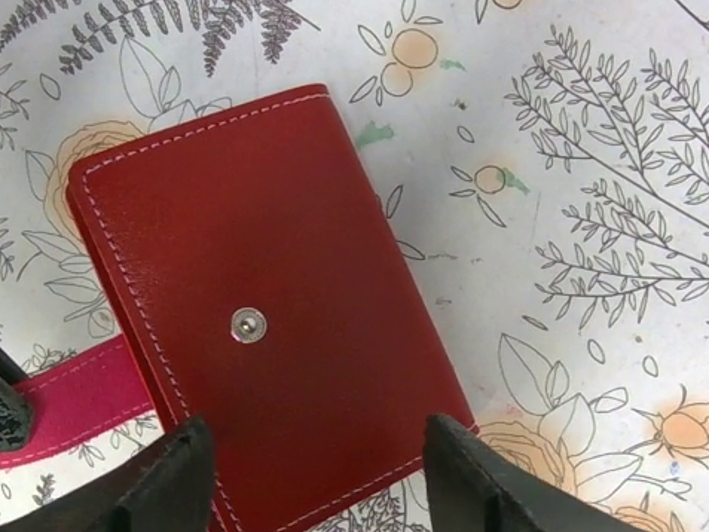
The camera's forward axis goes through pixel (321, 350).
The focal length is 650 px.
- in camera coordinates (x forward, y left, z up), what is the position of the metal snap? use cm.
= [15.6, 1.8, 0.7]
